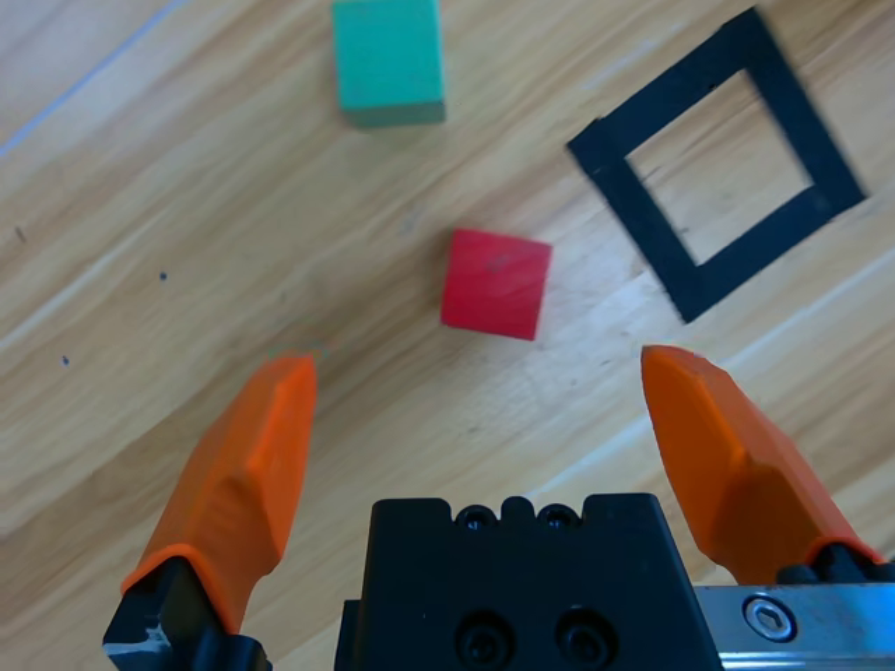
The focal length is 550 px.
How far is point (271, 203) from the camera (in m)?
0.256
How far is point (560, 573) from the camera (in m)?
0.066
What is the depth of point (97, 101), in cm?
25.0
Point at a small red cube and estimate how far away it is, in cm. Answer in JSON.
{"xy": [495, 283], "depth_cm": 22.2}
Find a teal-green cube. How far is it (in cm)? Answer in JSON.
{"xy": [389, 66], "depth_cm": 20.8}
